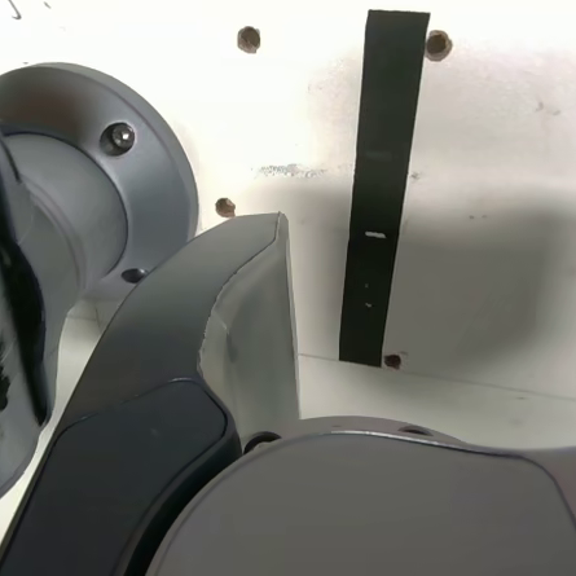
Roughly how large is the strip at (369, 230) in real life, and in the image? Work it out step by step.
Physical size ~ 14.9 cm
Opposite edges: (352, 362), (398, 10)
Size in the image = sqrt((398 - 352)**2 + (362 - 10)**2) = 355 px
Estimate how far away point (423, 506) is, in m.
0.05
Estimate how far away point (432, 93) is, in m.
0.17
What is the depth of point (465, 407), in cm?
23.9
